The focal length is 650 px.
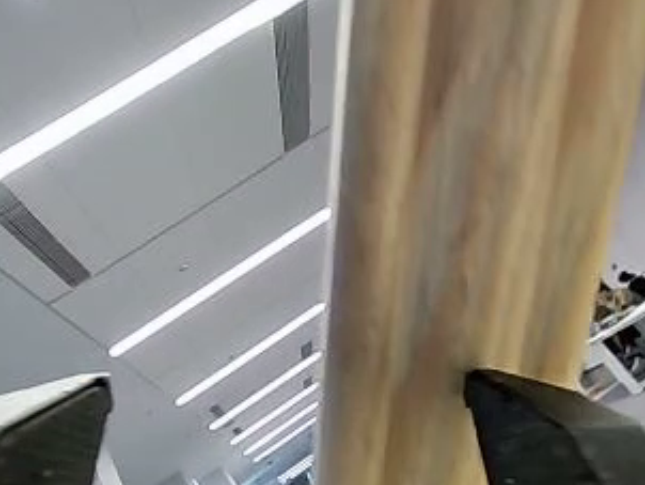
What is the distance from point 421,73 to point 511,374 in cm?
4.5

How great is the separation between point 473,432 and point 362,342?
0.024m

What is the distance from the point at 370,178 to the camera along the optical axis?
9.5cm

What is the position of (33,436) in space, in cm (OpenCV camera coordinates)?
(-3.4, 2.3, 7.2)

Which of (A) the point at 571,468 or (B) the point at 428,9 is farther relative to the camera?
(B) the point at 428,9

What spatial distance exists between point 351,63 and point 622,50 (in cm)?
3.7

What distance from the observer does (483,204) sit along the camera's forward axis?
3.84 inches

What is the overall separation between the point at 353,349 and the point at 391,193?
24mm

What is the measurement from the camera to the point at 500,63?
0.311 feet

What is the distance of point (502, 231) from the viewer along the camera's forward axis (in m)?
0.098

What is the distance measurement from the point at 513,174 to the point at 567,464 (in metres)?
0.043

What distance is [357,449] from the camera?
0.329 ft

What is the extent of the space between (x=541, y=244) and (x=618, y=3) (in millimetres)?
33

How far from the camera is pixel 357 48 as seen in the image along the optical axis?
0.094 metres

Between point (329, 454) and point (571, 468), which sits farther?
point (329, 454)

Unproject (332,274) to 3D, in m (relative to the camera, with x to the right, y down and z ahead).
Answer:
(0.001, 0.005, 0.099)

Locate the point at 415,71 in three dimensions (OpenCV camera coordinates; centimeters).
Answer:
(1.2, -2.2, 9.4)

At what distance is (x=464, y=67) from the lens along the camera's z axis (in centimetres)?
9.4

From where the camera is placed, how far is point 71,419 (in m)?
0.086

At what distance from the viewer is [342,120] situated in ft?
0.314
